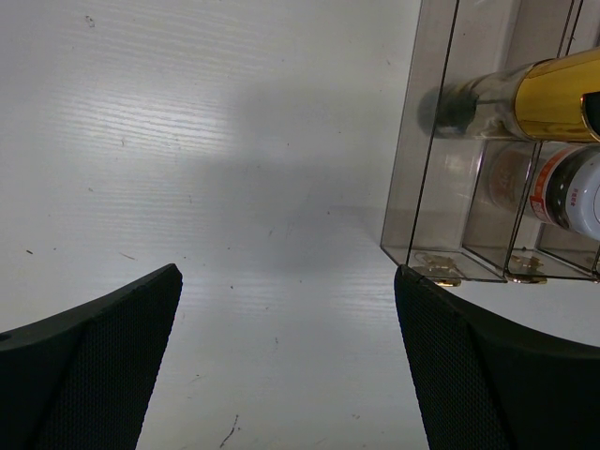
Estimate how far from the lens the amber jar @ (x=553, y=94) is. [m]
0.166 m.
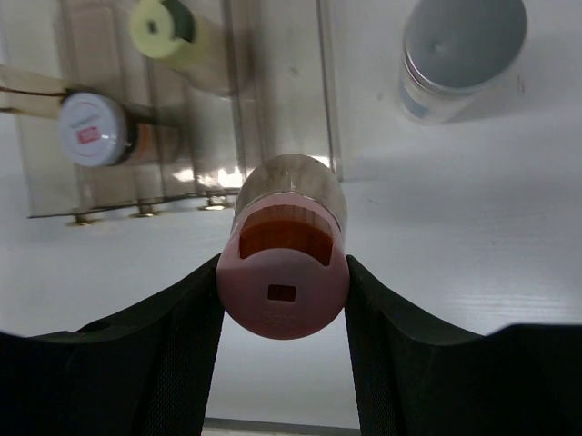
Estimate how far from the lens the surface at (x=316, y=349) is. [m]
0.382 m.
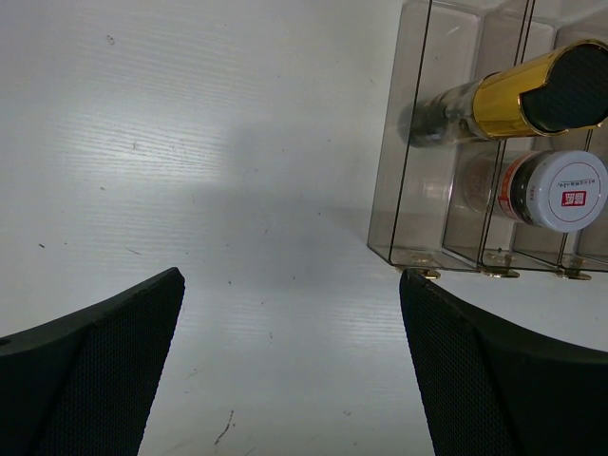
Estimate how far from the lens the surface at (x=186, y=329) is. [m]
0.340 m.
